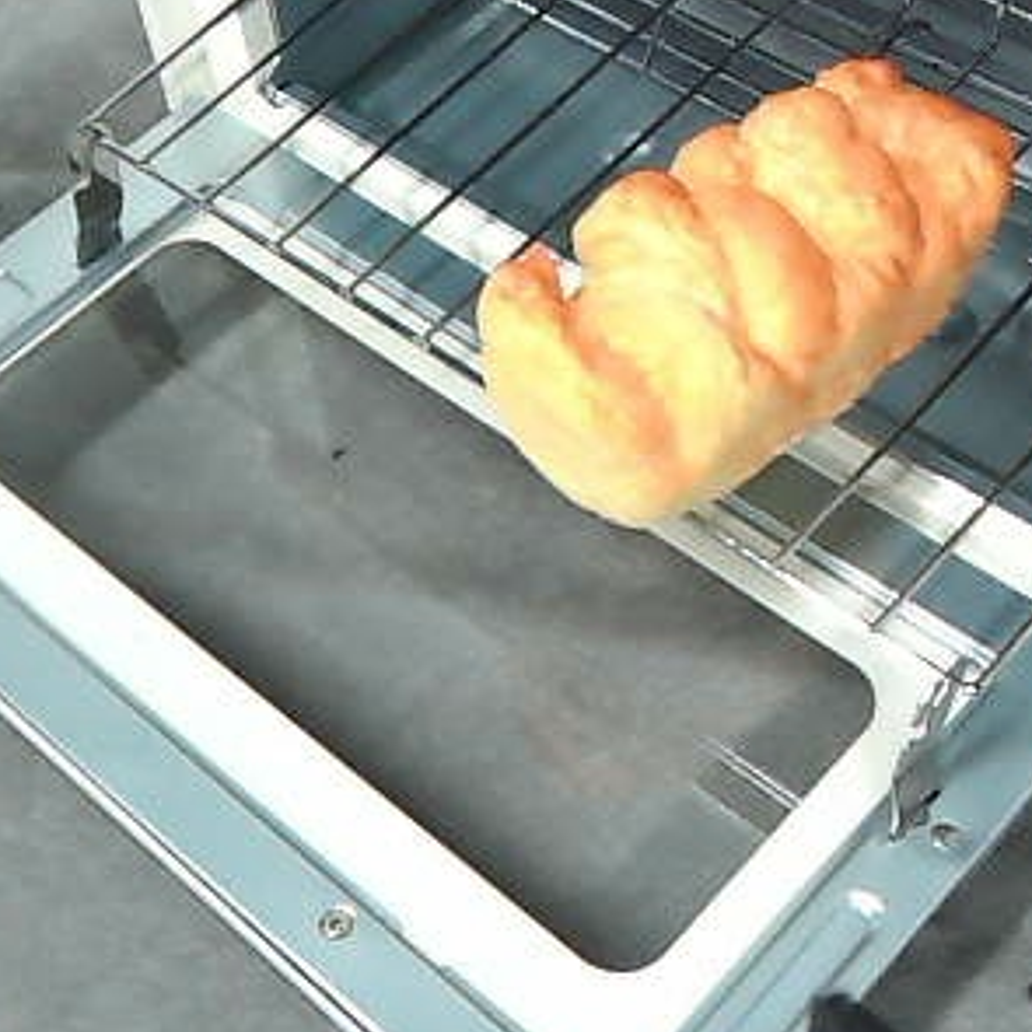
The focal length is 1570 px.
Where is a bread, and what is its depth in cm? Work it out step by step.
Position in the image: (757, 274)
Edges: (517, 445), (984, 117)
Span in pixels = √((984 − 517)² + (445 − 117)²) = 571 px
Physical span ≈ 10.4 cm
Distance from the camera = focal length × physical span / span in pixels = 1570 × 10.4 / 571 = 28.6 cm
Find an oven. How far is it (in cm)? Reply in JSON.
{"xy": [561, 792], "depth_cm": 37.2}
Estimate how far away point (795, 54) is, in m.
0.458
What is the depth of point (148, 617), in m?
0.369
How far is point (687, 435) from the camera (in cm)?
28.5
